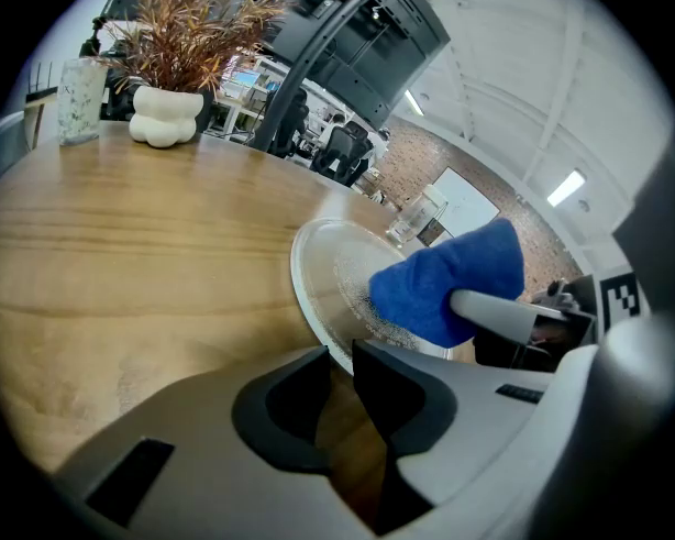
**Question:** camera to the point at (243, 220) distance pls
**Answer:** 14.8 centimetres

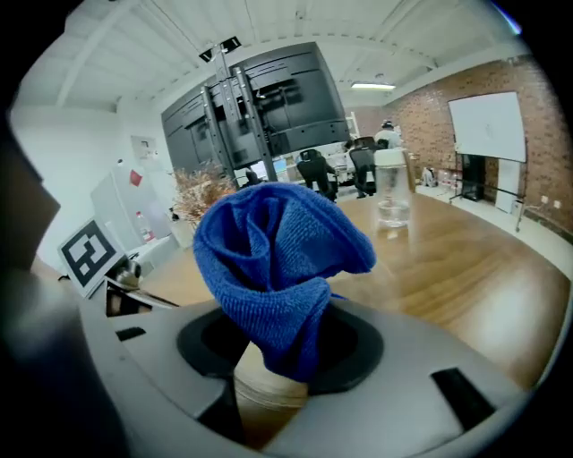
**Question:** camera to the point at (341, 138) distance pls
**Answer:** 58.4 centimetres

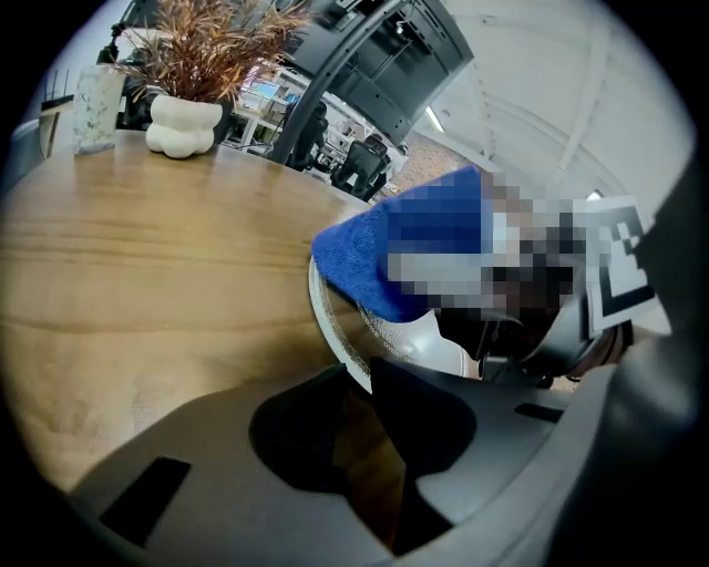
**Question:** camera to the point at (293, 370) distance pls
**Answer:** 9.1 centimetres

